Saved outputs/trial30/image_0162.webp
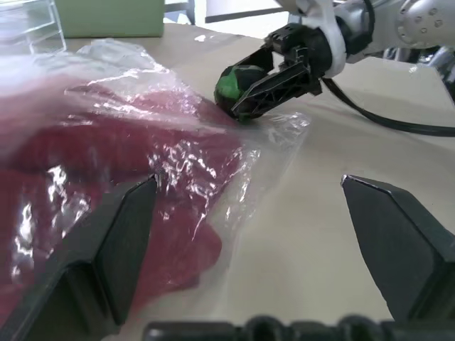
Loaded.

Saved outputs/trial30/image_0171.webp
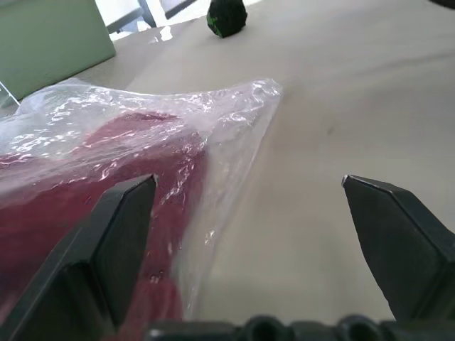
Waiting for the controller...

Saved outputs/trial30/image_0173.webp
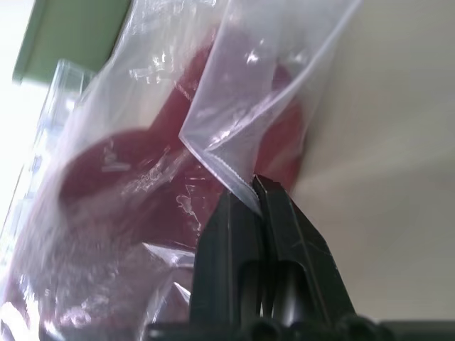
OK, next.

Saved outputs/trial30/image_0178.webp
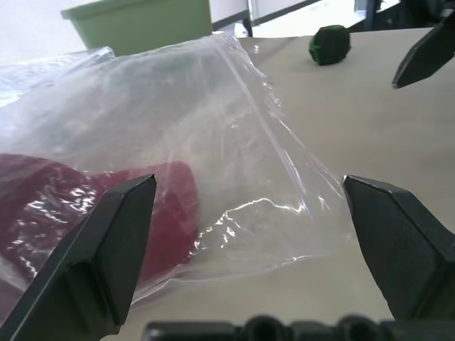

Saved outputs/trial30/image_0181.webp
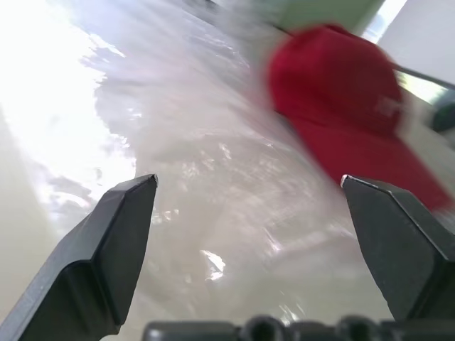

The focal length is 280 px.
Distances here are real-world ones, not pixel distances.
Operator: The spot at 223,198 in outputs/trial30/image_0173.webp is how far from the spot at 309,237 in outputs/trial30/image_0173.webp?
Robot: 2.5 centimetres
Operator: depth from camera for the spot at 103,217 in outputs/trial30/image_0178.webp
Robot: It's roughly 6.8 centimetres from the lens.
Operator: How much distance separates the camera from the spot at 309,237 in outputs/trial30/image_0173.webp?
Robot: I'd say 6.7 centimetres.
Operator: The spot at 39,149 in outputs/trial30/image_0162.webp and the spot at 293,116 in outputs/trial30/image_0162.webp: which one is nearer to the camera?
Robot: The spot at 39,149 in outputs/trial30/image_0162.webp, by the look of it.
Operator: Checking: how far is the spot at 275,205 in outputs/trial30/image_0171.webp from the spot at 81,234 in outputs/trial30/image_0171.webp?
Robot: About 10.6 centimetres, straight-line.
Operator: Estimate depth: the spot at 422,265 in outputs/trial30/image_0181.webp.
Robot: Looks like 6.4 centimetres.
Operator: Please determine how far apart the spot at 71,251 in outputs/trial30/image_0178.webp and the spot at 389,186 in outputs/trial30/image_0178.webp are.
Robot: They're about 8.5 centimetres apart.
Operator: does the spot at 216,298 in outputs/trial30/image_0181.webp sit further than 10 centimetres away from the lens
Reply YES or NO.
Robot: YES
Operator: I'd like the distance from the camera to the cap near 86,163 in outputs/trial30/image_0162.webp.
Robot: Approximately 13.7 centimetres.
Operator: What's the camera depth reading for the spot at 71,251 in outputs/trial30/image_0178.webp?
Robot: Around 6.0 centimetres.
